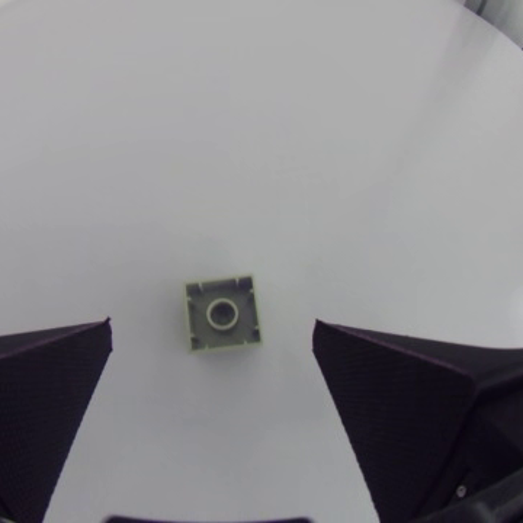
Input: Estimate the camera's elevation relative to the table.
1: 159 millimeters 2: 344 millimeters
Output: 1
